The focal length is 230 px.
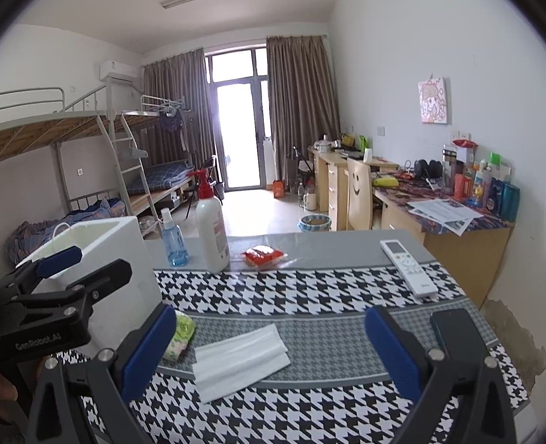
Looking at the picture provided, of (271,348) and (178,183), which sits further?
(178,183)

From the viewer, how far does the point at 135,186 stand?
2.851 metres

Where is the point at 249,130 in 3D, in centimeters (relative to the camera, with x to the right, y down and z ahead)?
(-40.7, -159.0, 373.7)

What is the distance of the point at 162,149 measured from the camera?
365.2 centimetres

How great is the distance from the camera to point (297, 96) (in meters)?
3.321

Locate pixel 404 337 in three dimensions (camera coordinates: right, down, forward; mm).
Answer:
(53, 45, 72)

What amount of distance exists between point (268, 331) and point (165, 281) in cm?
25.5

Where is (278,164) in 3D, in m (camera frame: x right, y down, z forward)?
(0.092, -0.937, 3.679)

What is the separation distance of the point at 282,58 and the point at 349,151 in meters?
2.057

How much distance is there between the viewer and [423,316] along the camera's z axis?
0.891 ft

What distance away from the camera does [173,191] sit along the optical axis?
3.156 meters

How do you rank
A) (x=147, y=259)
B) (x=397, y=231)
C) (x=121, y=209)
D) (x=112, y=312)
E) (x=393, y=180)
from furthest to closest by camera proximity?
1. (x=121, y=209)
2. (x=393, y=180)
3. (x=397, y=231)
4. (x=147, y=259)
5. (x=112, y=312)

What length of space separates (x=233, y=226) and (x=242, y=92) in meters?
2.464

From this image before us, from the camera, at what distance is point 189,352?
0.255 meters

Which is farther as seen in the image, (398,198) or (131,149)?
(131,149)

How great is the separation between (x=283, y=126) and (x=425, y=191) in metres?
2.999

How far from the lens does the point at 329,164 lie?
6.594 ft

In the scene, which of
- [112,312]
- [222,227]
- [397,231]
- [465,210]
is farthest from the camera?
[465,210]

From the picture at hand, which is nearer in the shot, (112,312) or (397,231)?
(112,312)

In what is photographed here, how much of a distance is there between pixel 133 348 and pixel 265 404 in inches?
7.66

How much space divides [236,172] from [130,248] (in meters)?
3.865

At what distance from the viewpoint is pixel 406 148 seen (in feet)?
4.974

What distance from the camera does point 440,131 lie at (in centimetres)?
104.5
